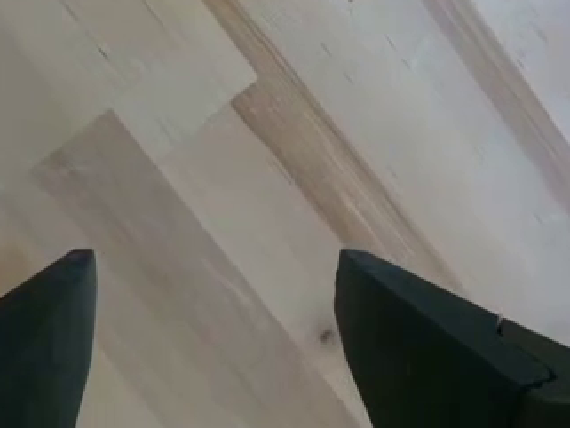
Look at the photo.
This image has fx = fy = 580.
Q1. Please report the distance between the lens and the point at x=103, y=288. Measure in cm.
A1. approx. 15.3 cm

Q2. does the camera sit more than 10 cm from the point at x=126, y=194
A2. yes

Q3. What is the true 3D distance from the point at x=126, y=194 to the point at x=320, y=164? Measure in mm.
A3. approx. 63 mm

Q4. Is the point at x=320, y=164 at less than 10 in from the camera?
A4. yes

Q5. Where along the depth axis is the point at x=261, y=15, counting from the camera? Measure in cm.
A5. approx. 18.0 cm

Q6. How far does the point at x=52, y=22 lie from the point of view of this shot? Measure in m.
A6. approx. 0.149 m

